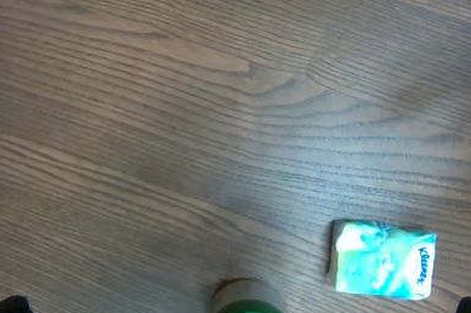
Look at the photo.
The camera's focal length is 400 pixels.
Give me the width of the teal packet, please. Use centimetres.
The real width of the teal packet is roughly 5.2cm.
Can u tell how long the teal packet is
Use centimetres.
At full length, the teal packet measures close to 7.5cm.
